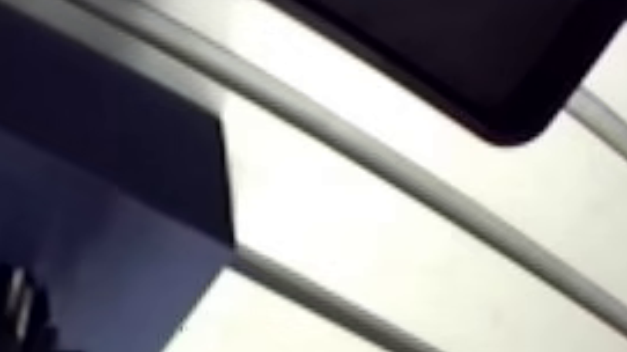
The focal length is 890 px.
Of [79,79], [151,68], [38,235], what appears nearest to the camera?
[38,235]

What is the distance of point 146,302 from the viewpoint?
0.618ft

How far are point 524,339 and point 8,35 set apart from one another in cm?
19.7

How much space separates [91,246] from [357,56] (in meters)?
0.09

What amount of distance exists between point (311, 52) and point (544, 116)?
6.8cm

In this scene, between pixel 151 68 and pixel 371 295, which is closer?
pixel 151 68

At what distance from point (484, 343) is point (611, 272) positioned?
51 millimetres

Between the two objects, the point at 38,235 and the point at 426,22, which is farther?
the point at 426,22

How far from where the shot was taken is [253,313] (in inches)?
11.05

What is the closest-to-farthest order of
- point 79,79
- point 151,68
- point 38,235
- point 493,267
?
point 38,235 → point 79,79 → point 151,68 → point 493,267

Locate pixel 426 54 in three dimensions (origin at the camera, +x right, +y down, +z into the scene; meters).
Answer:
(0.033, -0.034, 0.250)

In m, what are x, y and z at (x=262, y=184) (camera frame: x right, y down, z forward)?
(-0.015, 0.002, 0.261)

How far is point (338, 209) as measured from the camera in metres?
0.27

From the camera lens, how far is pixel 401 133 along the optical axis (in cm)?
26.1

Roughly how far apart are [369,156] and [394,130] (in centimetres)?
1.4

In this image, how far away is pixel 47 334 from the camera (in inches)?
6.38

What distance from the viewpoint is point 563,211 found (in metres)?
0.28

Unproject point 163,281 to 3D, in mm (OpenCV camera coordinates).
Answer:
(-32, 22, 187)

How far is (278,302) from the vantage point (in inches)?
11.02

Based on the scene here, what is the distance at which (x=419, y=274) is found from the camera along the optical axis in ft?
0.93

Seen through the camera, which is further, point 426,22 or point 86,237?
point 426,22

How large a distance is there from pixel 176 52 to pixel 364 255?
0.09m

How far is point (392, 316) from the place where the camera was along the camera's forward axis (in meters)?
0.29
